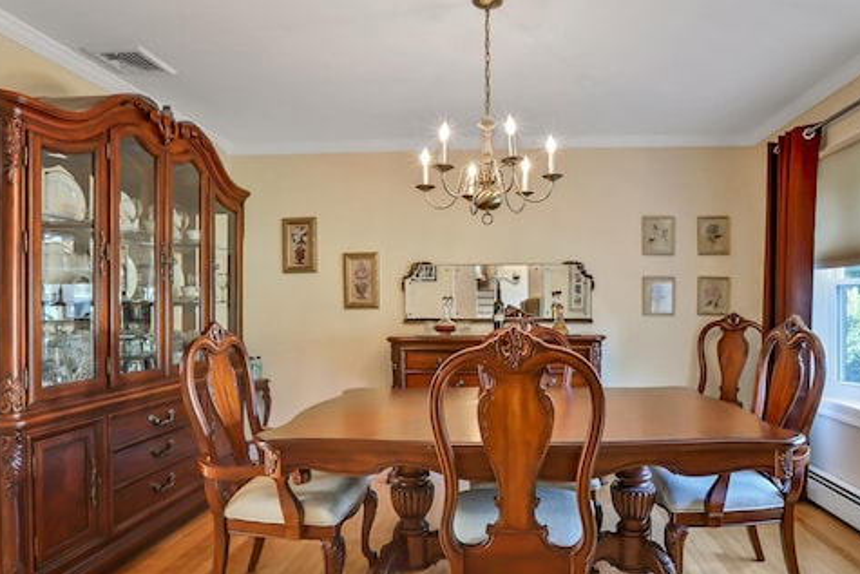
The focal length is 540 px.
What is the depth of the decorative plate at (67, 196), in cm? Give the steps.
Endpoints: (62, 166), (62, 219)
Physical size ≈ 20.8 cm
Size in pixels = 219 − 166 = 53 px
Depth = focal length × physical size ÷ size in pixels = 540 × 20.8 ÷ 53 = 211.9 cm
